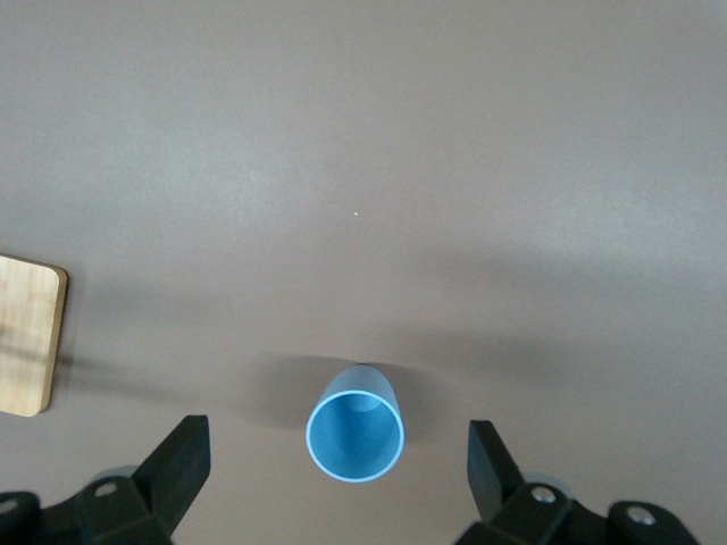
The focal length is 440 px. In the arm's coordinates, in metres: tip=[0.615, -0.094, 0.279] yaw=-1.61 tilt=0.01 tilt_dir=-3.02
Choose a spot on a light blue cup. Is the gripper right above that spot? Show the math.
Light blue cup: at (354, 430)
Going straight down, the gripper lands at: (357, 312)
Gap right in the image ≈ -0.004 m
Gap up in the image ≈ -0.112 m
Image right, in the arm's axes = (cos(yaw), sin(yaw)) = (cos(-1.61), sin(-1.61)) = (-0.039, -0.999)
Image up, in the arm's axes = (-sin(yaw), cos(yaw)) = (0.999, -0.039)
Move = gap right · image right + gap up · image up = -0.004 · (-0.039, -0.999) + (-0.112) · (0.999, -0.039) = (-0.112, 0.008) m
Goal = tip + move = (0.615, -0.094) + (-0.112, 0.008) = (0.503, -0.086) m
Length of the move = √((-0.112)² + 0.008²) = 0.112 m
Lined up (within 0.02 m)? 0.112 ≥ 0.02, so no
